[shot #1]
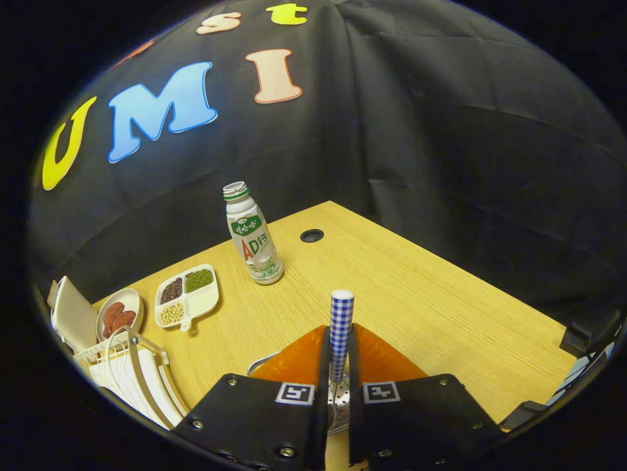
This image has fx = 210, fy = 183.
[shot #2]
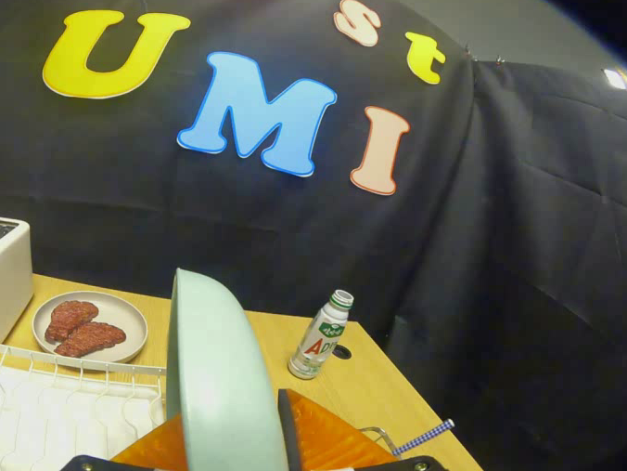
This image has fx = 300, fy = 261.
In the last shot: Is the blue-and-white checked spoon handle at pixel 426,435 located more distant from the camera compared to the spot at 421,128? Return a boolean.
false
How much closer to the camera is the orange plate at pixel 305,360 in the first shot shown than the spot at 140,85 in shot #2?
41.6 cm
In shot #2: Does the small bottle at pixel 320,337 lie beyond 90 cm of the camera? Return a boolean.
false
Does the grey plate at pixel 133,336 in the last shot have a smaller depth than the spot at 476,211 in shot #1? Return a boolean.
true
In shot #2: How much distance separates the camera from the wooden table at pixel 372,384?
55.7 cm
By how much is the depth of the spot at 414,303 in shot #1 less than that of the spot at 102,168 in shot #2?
23.8 cm
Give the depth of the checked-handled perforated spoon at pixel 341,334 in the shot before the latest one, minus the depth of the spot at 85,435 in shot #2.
-8.9 cm
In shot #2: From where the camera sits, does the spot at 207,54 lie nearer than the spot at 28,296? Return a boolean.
false
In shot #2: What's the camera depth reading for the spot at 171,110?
56.1 cm
